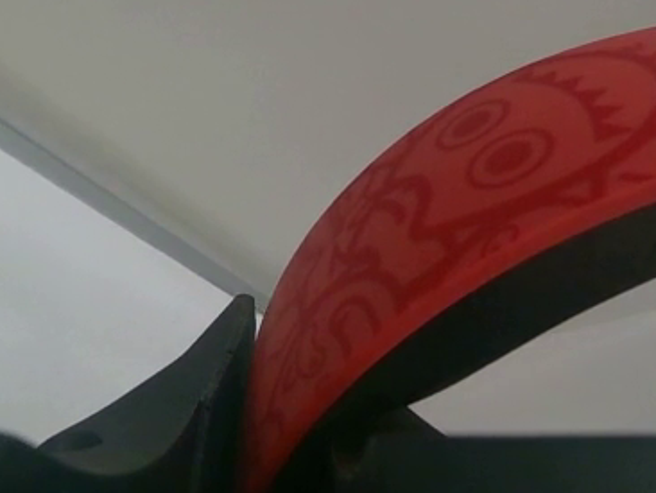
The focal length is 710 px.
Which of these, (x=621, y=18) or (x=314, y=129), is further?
(x=314, y=129)

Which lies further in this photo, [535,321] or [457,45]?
[457,45]

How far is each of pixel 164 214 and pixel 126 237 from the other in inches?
2.21

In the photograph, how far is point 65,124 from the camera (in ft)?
2.159

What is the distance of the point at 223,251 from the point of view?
2.742 ft

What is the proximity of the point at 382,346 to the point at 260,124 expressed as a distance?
591 millimetres

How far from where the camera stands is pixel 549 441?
0.118ft

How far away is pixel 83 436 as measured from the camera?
0.073 meters

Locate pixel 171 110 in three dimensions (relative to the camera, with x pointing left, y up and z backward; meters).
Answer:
(0.143, 0.124, -0.635)

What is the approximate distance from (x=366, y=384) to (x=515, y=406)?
95.4 centimetres

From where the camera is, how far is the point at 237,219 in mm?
780

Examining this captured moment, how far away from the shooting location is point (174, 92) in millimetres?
615

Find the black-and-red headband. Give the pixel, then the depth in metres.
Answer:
(538,167), 0.069 metres

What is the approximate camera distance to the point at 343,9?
530 millimetres

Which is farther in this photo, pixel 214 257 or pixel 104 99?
pixel 214 257

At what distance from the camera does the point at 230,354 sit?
0.104m

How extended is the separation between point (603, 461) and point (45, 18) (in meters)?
0.600

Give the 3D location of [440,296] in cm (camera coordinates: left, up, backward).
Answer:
(-1.1, -0.5, -6.9)
